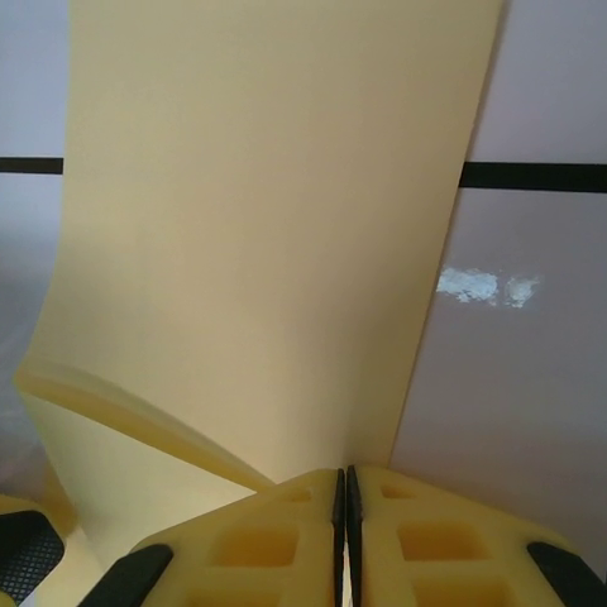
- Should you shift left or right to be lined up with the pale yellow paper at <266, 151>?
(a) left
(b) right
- (a) left
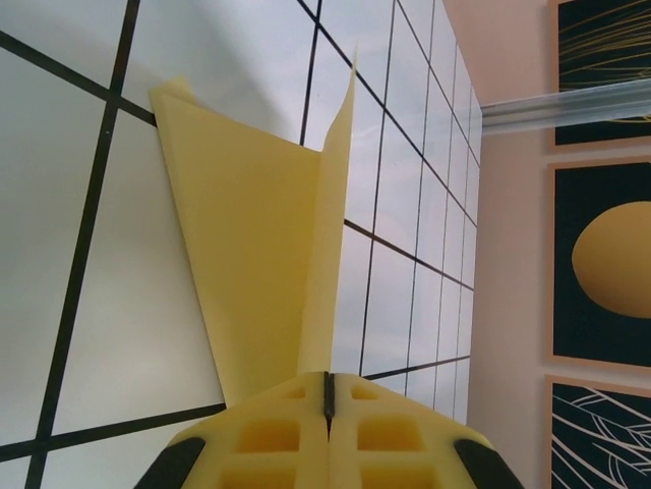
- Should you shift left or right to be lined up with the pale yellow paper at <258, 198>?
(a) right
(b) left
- (b) left
